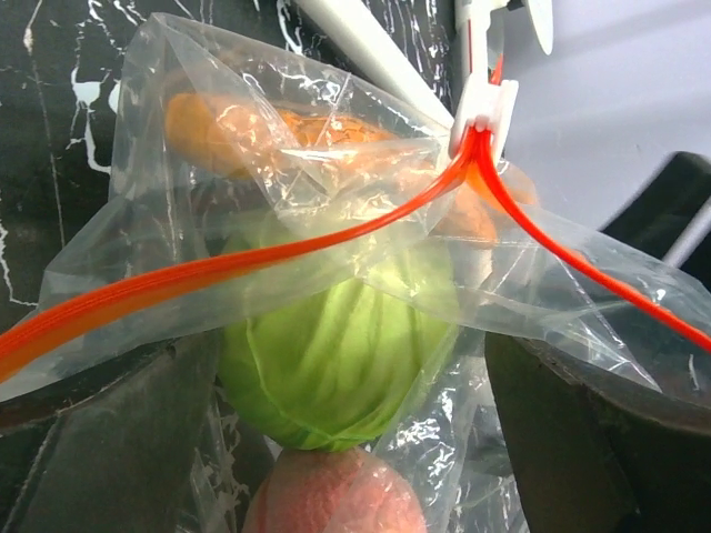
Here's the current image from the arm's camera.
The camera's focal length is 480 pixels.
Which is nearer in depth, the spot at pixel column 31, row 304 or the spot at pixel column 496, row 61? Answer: The spot at pixel column 31, row 304
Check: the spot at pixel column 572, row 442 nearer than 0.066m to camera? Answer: No
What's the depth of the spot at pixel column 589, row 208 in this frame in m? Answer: 0.62m
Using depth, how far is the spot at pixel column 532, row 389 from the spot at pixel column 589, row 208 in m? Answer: 0.58m
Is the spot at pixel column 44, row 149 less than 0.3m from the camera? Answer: Yes
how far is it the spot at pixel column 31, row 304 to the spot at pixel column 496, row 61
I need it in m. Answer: 0.62m
